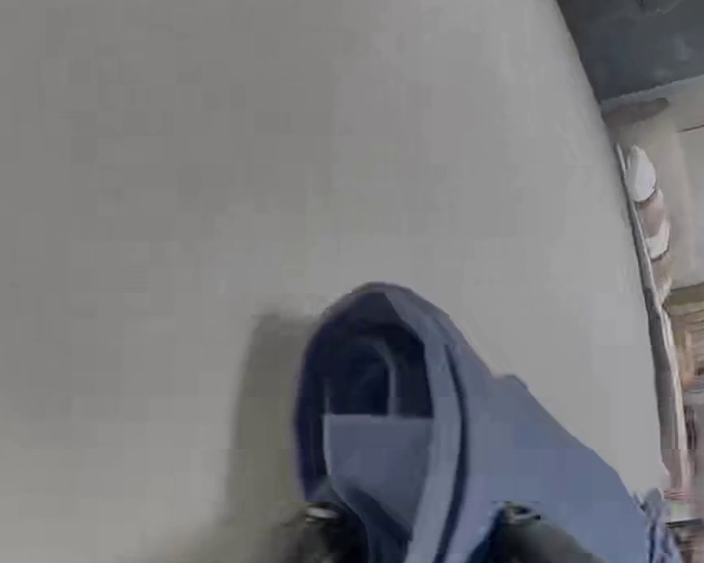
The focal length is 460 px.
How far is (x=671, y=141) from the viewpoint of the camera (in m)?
2.620

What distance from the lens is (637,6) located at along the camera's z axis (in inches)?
84.07

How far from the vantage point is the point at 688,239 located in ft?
10.619

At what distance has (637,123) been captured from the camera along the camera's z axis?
8.445ft

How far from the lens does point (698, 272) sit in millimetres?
3690

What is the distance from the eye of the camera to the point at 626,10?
7.200 ft

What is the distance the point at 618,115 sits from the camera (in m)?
2.706

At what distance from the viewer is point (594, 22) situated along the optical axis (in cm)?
233.5
